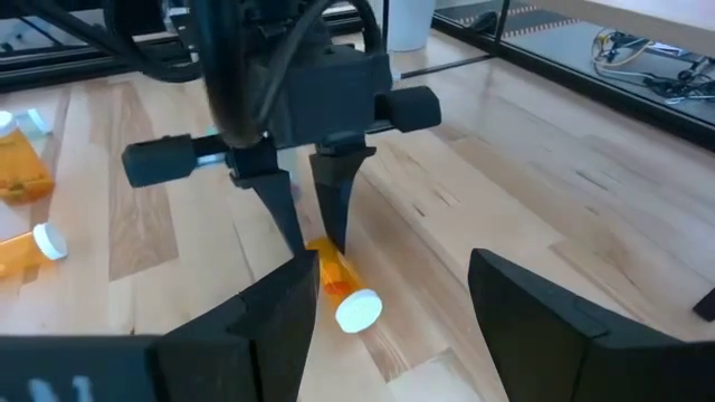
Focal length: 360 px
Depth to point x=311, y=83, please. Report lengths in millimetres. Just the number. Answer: 156
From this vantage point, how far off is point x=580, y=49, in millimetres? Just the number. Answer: 524
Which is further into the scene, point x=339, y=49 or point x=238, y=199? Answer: point x=238, y=199
